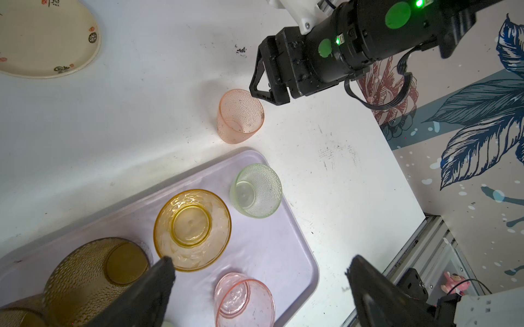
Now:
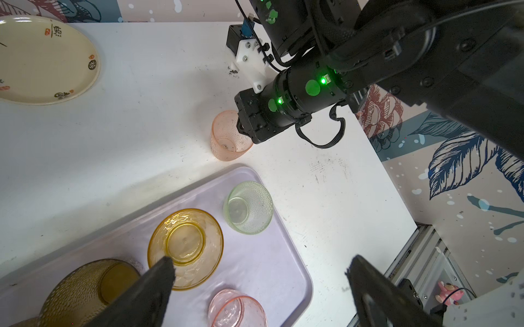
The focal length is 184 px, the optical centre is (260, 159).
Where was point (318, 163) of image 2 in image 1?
[327, 149]
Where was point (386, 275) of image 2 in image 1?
[391, 266]
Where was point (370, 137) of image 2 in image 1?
[381, 125]
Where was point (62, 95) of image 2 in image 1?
[62, 69]
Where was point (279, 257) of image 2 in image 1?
[285, 243]
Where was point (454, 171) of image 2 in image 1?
[469, 161]
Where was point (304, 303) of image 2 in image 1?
[310, 288]
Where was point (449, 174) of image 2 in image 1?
[463, 163]
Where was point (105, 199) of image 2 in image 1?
[109, 178]
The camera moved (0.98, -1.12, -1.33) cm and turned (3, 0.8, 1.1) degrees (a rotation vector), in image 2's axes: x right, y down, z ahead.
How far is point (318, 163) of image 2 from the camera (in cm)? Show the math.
Match in image 1: (327, 149)
Lens distortion: small
Without the rotation = (327, 149) rotated by (-3, -0.8, -1.1) degrees = (324, 157)
Disparity in x = 324 - 318 = 6 px, too small to triangulate
Depth by eye ≈ 45.9 cm
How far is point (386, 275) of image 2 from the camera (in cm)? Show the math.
Match in image 1: (391, 266)
Lens distortion: small, but non-square pixels can throw off triangulation
Depth by eye ≈ 44.3 cm
